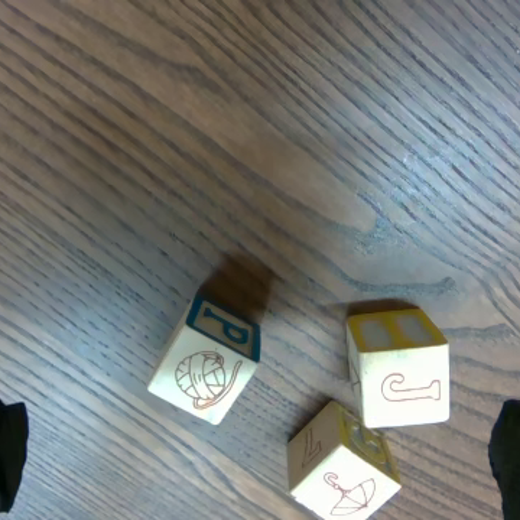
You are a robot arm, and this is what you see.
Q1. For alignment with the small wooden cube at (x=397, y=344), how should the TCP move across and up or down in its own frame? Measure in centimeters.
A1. Right: 5.5 centimeters / down: 2.4 centimeters.

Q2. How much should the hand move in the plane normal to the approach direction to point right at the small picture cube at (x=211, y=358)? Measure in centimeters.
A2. Left: 0.9 centimeters / down: 2.9 centimeters.

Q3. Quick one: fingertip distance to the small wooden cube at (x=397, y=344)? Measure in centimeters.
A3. Roughly 8.5 centimeters.

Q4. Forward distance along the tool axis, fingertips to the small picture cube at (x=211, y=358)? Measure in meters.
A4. Roughly 0.059 meters.

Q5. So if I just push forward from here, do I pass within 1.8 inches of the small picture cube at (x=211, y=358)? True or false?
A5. True.

